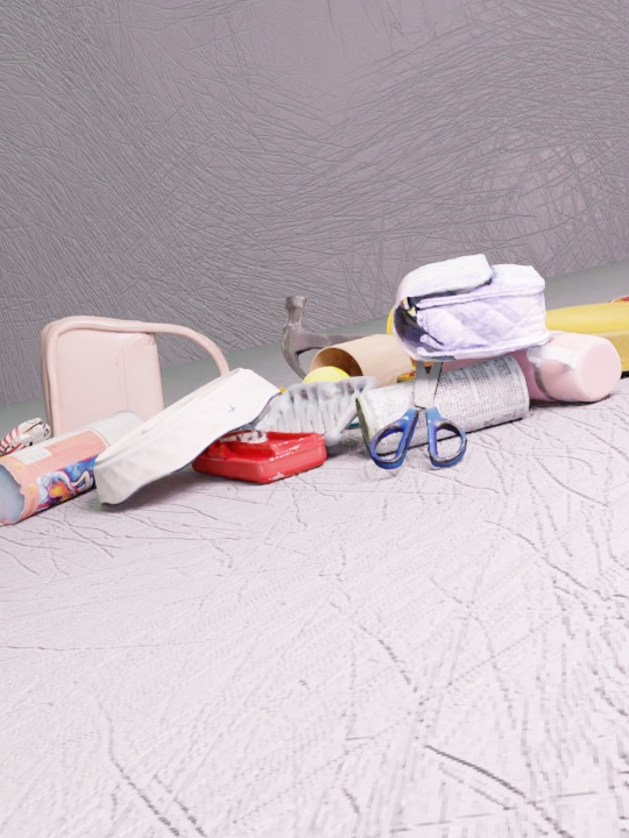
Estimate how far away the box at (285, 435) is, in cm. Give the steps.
Edge pixels: (231, 479), (368, 378)
Physical size across the view ≈ 16.8 cm
Size in the image = √((368 - 231)² + (479 - 378)²) = 170 px
Focal length ≈ 1070 px
Depth = focal length · physical size / size in the image = 1070 · 16.8 / 170 = 105.7 cm
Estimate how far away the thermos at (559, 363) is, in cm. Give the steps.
Edge pixels: (509, 355), (619, 355)
Physical size across the view ≈ 10.4 cm
Size in the image = 619 - 509 = 110 px
Depth = focal length · physical size / size in the image = 1070 · 10.4 / 110 = 101.2 cm
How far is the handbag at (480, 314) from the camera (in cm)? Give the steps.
Edge pixels: (393, 308), (546, 308)
Physical size across the view ≈ 14.0 cm
Size in the image = 546 - 393 = 153 px
Depth = focal length · physical size / size in the image = 1070 · 14.0 / 153 = 97.9 cm
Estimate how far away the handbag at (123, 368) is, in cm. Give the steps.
Edge pixels: (42, 391), (224, 354)
Physical size across the view ≈ 23.1 cm
Size in the image = √((224 - 42)² + (391 - 354)²) = 186 px
Depth = focal length · physical size / size in the image = 1070 · 23.1 / 186 = 132.9 cm
